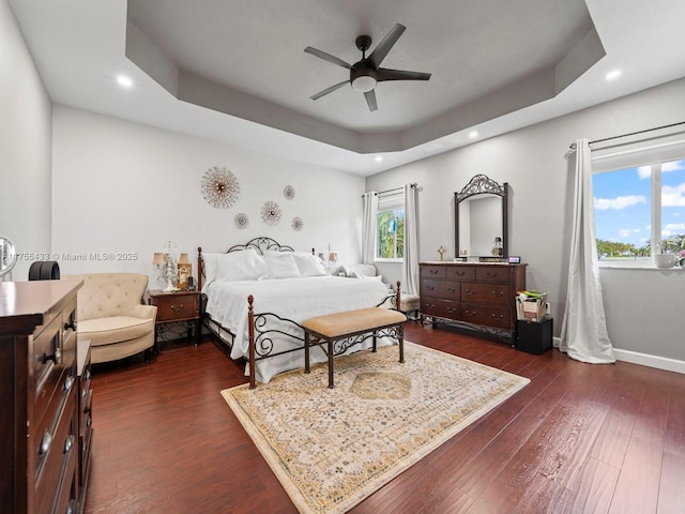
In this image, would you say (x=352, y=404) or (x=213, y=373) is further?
(x=213, y=373)

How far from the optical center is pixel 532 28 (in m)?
2.66

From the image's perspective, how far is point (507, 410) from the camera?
2252 mm

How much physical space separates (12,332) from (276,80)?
3.62 m

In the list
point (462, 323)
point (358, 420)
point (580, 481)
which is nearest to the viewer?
point (580, 481)

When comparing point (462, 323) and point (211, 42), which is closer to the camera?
point (211, 42)

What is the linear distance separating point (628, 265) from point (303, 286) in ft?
11.6

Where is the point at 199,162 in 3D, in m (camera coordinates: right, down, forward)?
(-2.02, -1.34, 4.28)

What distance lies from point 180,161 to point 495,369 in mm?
4581

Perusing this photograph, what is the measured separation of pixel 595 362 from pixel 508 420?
182cm

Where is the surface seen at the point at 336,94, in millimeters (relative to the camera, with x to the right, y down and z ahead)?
(-73, -2016, 3762)

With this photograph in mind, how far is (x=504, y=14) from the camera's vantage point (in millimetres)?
2510

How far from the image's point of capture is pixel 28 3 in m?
1.99

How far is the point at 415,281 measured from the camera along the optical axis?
5.34 m

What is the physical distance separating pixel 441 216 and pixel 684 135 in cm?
272

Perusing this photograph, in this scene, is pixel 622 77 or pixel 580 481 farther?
pixel 622 77

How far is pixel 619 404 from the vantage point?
234cm

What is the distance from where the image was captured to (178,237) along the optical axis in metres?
4.11

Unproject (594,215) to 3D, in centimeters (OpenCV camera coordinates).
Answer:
(284, -46, 341)

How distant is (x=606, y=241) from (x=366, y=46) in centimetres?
335

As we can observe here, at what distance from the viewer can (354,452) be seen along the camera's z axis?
5.86 ft

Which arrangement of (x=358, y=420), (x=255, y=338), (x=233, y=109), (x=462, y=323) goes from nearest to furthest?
(x=358, y=420), (x=255, y=338), (x=233, y=109), (x=462, y=323)

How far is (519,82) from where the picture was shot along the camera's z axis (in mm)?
3535
